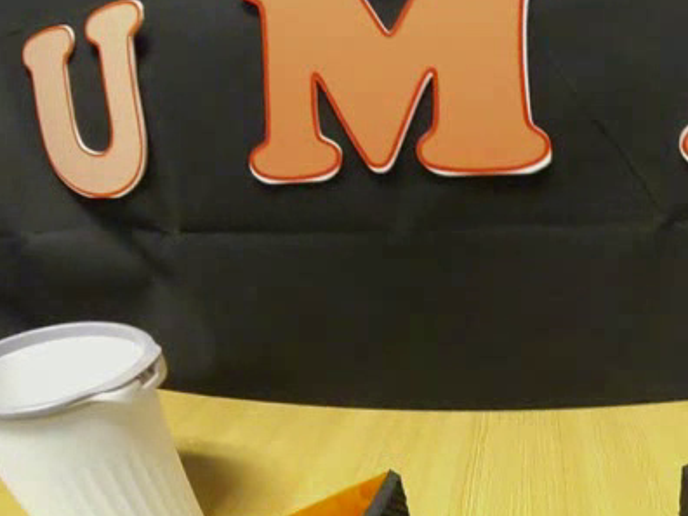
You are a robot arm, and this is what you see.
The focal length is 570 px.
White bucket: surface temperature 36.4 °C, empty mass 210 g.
From the camera, how far is the desktop at (556, 496)? Reply in plain English. That's 520 millimeters.
Say whether the spot at pixel (659, 145) is located less than 200 millimeters from the camera that shot this. Nope.
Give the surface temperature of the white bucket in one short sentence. The white bucket's surface temperature is 36.4 °C.
How far is the spot at pixel (607, 39) from me, looking through this camera? Reply in plain English. 502 millimeters, roughly.
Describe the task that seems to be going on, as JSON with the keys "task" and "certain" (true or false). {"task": "unclear; possibly reaching for something on the table near the white bucket", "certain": false}
Hey, which is nearer the camera, the spot at pixel (84, 400) or the spot at pixel (558, 497)? Reply in plain English. It's the spot at pixel (84, 400).
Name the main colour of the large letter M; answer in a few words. Orange with a red edge
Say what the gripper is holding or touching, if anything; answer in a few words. Nothing clearly visible
